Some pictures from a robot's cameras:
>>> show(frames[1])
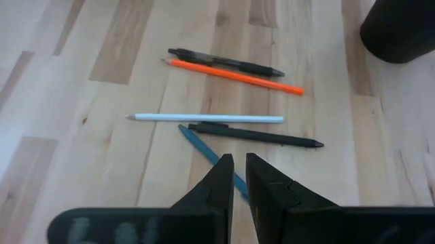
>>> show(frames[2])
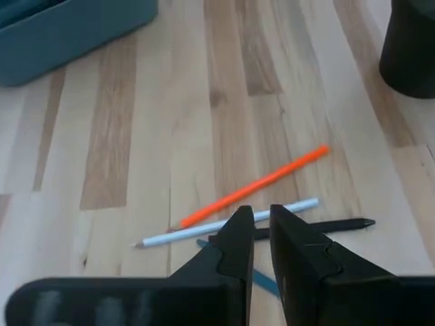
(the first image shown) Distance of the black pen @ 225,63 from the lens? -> 26.8 cm
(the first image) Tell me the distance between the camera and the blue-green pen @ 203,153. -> 22.8 cm
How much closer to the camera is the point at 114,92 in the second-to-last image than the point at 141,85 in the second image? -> 10.6 cm
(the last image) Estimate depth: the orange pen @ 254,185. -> 28.0 cm
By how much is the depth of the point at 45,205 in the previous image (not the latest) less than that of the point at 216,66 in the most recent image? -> 15.2 cm
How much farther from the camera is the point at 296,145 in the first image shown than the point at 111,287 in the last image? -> 20.6 cm
